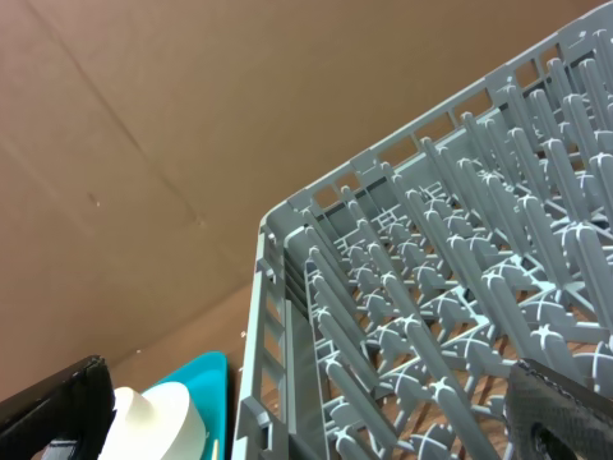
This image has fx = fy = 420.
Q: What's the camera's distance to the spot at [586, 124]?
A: Approx. 36.6 centimeters.
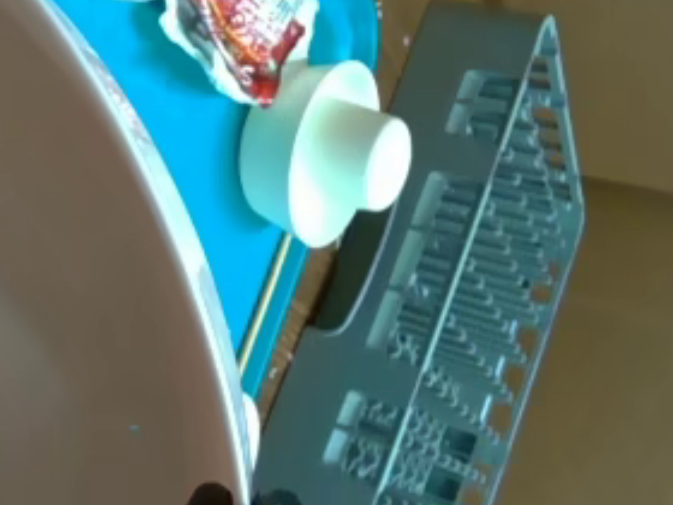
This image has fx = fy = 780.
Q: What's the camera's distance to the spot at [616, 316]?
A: Approx. 115.8 centimeters.
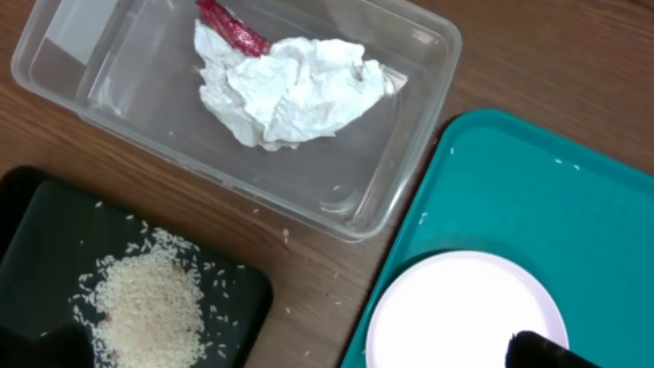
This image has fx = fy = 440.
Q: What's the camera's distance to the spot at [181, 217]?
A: Approx. 42.0 centimeters.
